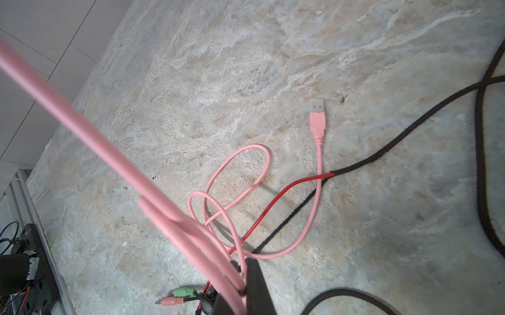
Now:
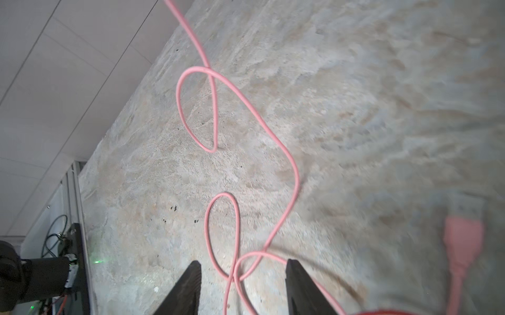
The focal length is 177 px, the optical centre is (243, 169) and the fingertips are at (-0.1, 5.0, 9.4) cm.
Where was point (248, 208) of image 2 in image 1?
[194, 153]
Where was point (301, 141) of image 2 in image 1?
[227, 95]
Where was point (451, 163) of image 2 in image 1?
[311, 85]
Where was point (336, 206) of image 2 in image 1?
[253, 131]
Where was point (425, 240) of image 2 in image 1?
[301, 134]
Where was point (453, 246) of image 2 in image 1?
[313, 129]
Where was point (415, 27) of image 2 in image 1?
[289, 7]
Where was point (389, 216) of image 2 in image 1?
[282, 126]
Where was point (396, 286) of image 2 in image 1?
[289, 166]
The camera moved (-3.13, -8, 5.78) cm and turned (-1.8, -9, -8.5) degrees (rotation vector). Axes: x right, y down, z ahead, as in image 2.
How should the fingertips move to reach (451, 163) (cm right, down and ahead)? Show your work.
In image 1: (311, 85)
Lens distortion: small
Corrected for the turn = (311, 85) rotated by (1.8, 9, 8.5) degrees = (360, 85)
Parallax in x = 360 - 451 = -91 px
Pixels from centre = 360 - 243 = 117 px
Depth = (focal length · move right - pixels from centre · move ahead) / parallax = (177 · (-3.13) - 117 · 5.78) / (-91) = (-554.01 - 676.26) / (-91) = -1230.27 / (-91) = 13.5 cm
Right of the camera = (x - centre x) · depth / focal length = (451 - 243) · 13.5 / 177 = 15.9 cm
Down from the camera = (y - centre y) · depth / focal length = (163 - 169) · 13.5 / 177 = -0.5 cm
Offset = (right, down, depth) - fingertips = (15.9, -0.5, 13.5) - (-0.1, 5.0, 9.4) = (16.0, -5.5, 4.1) cm
Would closing now pinch that exact spot? no
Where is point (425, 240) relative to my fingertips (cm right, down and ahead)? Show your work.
In image 1: (301, 134)
Lens distortion: small, but non-square pixels can throw off triangulation
Estimated depth ≈ 13.0 cm
Right of the camera ≈ 13.4 cm
Down from the camera ≈ 4.9 cm
Offset = (right, down, depth) - fingertips = (13.4, 4.9, 13.0) - (-0.1, 5.0, 9.4) = (13.5, -0.1, 3.6) cm
Would closing now pinch that exact spot? no
